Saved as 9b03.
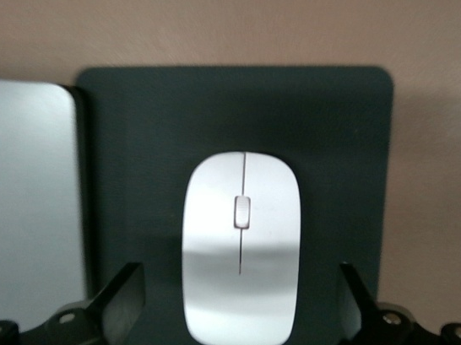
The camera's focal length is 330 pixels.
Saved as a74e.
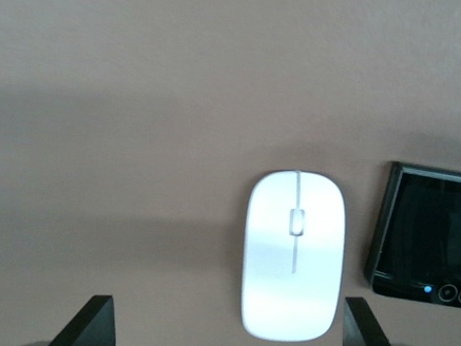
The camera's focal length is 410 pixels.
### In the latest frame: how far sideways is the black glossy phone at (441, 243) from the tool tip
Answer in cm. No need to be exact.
Right by 12cm

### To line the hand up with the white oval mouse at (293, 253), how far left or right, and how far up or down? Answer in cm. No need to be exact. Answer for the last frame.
Right by 3cm / up by 1cm

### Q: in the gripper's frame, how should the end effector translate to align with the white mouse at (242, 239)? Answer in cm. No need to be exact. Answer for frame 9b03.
Right by 0cm / up by 2cm

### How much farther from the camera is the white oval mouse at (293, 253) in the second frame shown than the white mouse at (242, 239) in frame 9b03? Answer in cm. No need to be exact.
7cm

